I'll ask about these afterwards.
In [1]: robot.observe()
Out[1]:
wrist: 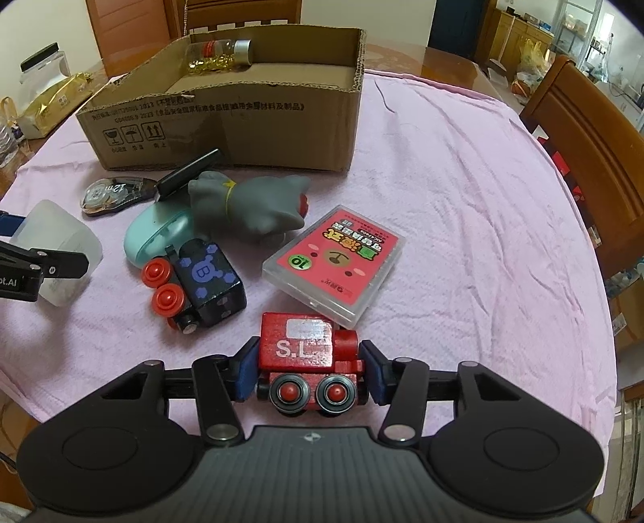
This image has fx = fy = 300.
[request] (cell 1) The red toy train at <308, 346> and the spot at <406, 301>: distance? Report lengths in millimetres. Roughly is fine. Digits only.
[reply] 76
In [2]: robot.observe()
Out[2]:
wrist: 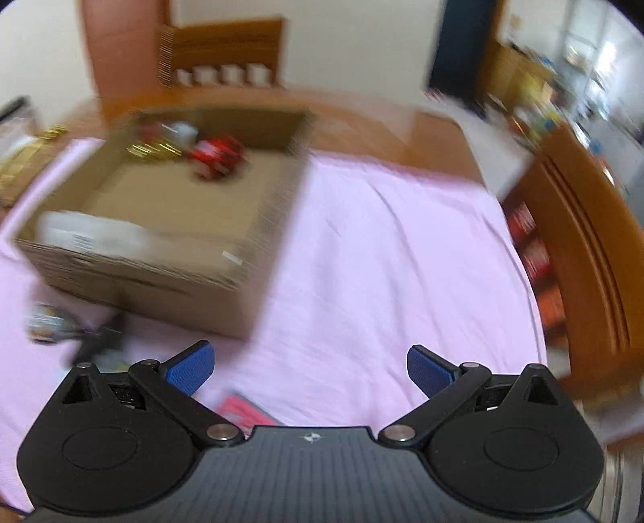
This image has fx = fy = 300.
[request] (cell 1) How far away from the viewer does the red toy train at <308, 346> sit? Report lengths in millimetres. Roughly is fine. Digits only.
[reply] 133
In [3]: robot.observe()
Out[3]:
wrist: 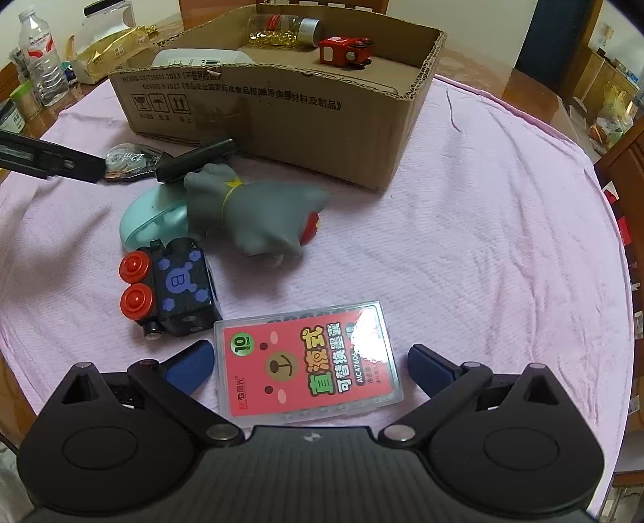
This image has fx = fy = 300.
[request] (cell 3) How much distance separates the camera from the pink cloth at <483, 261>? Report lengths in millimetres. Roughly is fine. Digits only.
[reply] 172
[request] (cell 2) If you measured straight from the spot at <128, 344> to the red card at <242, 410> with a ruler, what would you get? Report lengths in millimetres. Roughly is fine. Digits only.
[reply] 107
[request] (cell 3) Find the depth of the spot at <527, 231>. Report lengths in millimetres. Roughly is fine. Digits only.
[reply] 183
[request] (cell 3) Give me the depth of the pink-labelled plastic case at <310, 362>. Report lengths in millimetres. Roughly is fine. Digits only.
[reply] 136
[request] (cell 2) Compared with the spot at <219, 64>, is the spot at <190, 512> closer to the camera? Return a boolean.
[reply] true
